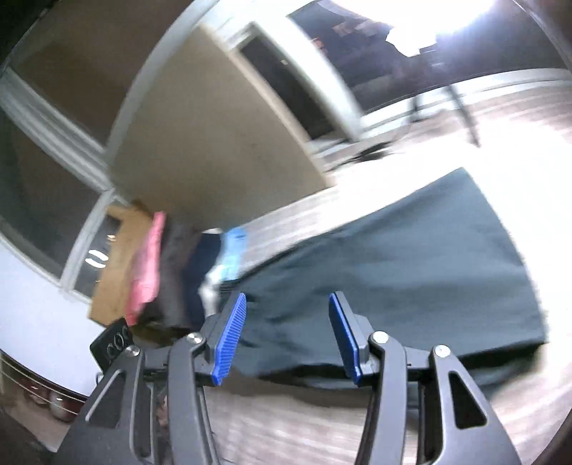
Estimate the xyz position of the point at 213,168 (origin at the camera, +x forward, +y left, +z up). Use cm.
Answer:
(43.1, 15.4, 15.3)

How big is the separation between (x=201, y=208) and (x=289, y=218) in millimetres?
239

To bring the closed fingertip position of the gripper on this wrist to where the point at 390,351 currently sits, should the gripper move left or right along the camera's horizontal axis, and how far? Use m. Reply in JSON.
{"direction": "right", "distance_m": 0.036}

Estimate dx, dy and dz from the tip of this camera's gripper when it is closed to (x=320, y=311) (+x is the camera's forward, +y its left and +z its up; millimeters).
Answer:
(160, -46, -60)

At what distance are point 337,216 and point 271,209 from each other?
160mm

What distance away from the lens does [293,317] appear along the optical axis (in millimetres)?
307

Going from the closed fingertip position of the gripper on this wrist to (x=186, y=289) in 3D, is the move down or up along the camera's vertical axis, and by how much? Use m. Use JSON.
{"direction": "down", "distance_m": 0.066}

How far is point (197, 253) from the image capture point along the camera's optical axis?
47.3cm

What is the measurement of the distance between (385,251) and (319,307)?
0.12m

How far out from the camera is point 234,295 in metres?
0.11

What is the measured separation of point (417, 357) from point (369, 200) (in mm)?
344

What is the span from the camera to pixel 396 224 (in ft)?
0.91

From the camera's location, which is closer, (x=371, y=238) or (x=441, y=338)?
(x=441, y=338)

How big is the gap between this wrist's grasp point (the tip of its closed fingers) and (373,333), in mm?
62

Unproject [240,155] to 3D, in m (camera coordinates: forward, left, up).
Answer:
(0.397, 0.088, 0.163)

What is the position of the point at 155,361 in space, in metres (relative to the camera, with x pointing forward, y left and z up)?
(0.065, 0.050, -0.046)

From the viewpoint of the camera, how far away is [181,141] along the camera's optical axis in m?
0.38

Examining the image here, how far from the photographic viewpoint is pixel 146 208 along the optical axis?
0.62m

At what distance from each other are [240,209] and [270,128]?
0.23m

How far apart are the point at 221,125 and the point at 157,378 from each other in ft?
1.29

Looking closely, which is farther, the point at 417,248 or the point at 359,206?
the point at 359,206

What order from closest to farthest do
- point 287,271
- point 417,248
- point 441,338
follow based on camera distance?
1. point 441,338
2. point 417,248
3. point 287,271

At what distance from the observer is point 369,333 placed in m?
0.08

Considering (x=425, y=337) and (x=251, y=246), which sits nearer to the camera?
(x=425, y=337)

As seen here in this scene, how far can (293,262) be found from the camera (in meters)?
0.34

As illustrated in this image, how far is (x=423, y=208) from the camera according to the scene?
261mm

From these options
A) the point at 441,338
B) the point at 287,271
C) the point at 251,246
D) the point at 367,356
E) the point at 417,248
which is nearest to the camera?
the point at 367,356
